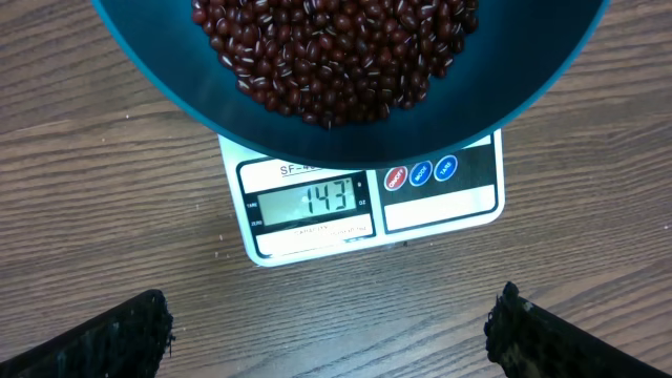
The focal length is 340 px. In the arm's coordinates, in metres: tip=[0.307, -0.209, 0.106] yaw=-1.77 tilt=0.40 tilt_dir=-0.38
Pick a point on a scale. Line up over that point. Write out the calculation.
Scale: pixel (316, 213)
Going straight down, the gripper lands at: (322, 238)
Error right in the picture ≈ -0.003 m
Error up in the picture ≈ 0.015 m
Picture right, in the arm's axes = (cos(yaw), sin(yaw)) = (cos(-1.77), sin(-1.77)) = (-0.198, -0.980)
Picture up, in the arm's axes = (-sin(yaw), cos(yaw)) = (0.980, -0.198)
Move = error right · picture right + error up · picture up = -0.003 · (-0.198, -0.980) + 0.015 · (0.980, -0.198) = (0.015, 0.000) m
Target = tip + move = (0.307, -0.209) + (0.015, 0.000) = (0.322, -0.209) m
Length of the move = √(0.015² + 0.000²) = 0.015 m
Lined up to begin with (within 0.02 m)? 0.015 < 0.02, so yes
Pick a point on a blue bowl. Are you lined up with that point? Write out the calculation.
Blue bowl: pixel (523, 46)
Going straight down, the gripper lands at: (322, 238)
Error right in the picture ≈ 0.072 m
Error up in the picture ≈ 0.086 m
Picture right, in the arm's axes = (cos(yaw), sin(yaw)) = (cos(-1.77), sin(-1.77)) = (-0.198, -0.980)
Picture up, in the arm's axes = (-sin(yaw), cos(yaw)) = (0.980, -0.198)
Move = error right · picture right + error up · picture up = 0.072 · (-0.198, -0.980) + 0.086 · (0.980, -0.198) = (0.070, -0.088) m
Target = tip + move = (0.307, -0.209) + (0.070, -0.088) = (0.377, -0.297) m
Length of the move = √(0.070² + (-0.088)²) = 0.112 m
Lined up (within 0.02 m)? 0.112 ≥ 0.02, so no
